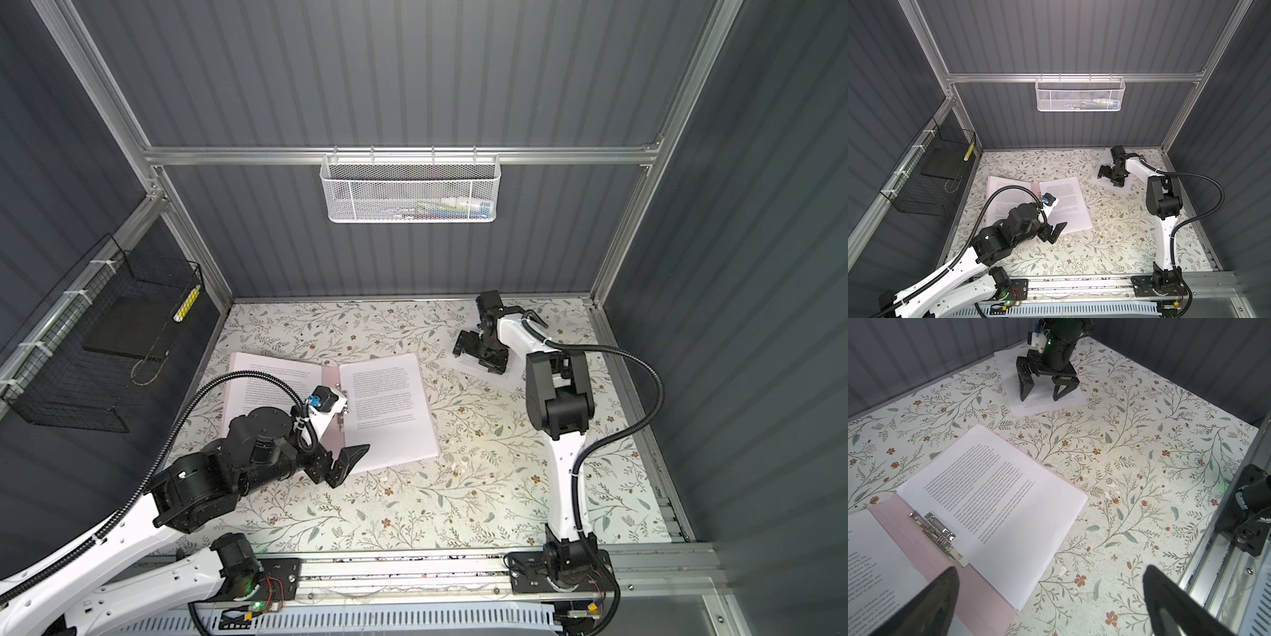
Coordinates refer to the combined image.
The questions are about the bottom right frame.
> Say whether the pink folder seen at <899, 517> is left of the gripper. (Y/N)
Y
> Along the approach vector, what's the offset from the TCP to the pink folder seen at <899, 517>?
Roughly 204 mm
